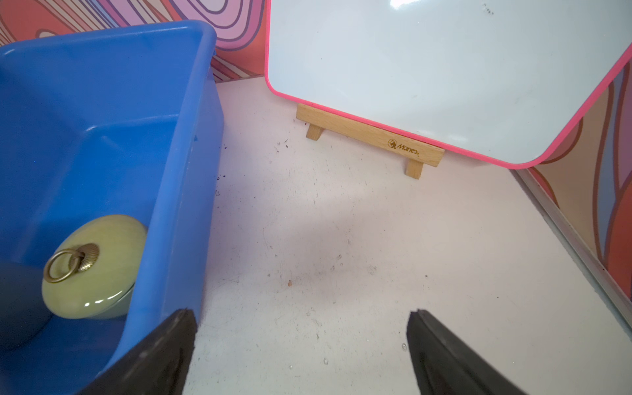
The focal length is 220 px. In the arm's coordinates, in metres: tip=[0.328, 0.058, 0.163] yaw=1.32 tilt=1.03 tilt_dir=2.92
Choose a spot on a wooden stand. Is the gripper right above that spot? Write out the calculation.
Wooden stand: at (420, 152)
Spot straight below the gripper: (314, 338)
Error right in the picture ~ 0.130 m
Error up in the picture ~ 0.176 m
Picture right, in the arm's axes = (cos(yaw), sin(yaw)) = (cos(1.32), sin(1.32)) = (0.248, 0.969)
Picture up, in the arm's axes = (-sin(yaw), cos(yaw)) = (-0.969, 0.248)
Move = error right * picture right + error up * picture up = 0.130 * (0.248, 0.969) + 0.176 * (-0.969, 0.248) = (-0.138, 0.170) m
New position = tip + move = (0.328, 0.058) + (-0.138, 0.170) = (0.190, 0.228) m
Length of the move = sqrt((-0.138)**2 + 0.170**2) = 0.219 m
Lined up (within 0.02 m)? 0.219 >= 0.02, so no
